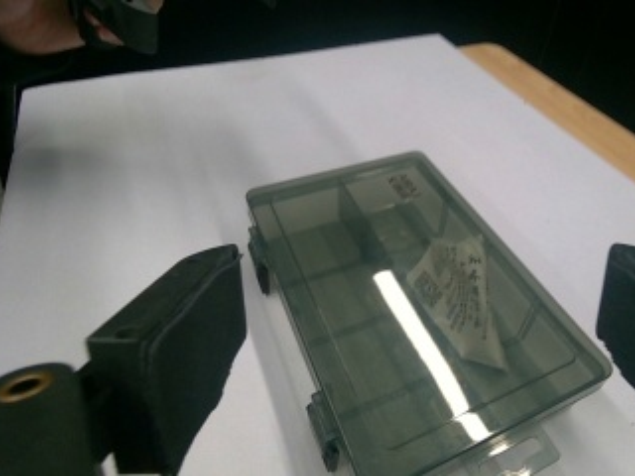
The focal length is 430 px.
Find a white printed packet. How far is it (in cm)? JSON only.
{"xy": [449, 276], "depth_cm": 28.3}
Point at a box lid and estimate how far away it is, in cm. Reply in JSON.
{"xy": [449, 352], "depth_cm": 25.8}
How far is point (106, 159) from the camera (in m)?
0.370
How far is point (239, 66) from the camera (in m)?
0.507
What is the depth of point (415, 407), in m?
0.234
